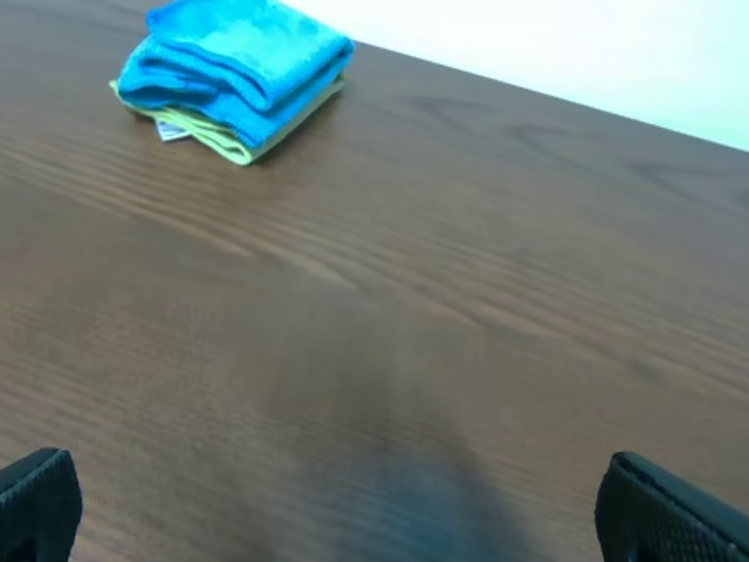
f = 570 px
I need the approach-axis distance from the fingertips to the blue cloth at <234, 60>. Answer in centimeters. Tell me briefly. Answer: 30.4 cm more.
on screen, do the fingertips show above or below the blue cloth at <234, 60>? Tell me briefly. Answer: In the photo, the fingertips are below the blue cloth at <234, 60>.
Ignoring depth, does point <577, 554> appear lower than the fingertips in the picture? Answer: Yes.
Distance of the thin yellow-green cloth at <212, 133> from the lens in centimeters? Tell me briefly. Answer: Roughly 38.2 cm from the viewpoint.
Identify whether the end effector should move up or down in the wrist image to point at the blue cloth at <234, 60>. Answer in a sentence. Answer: The gripper should go up.
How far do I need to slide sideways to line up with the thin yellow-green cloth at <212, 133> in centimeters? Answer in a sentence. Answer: That's 8.3 cm to the left.
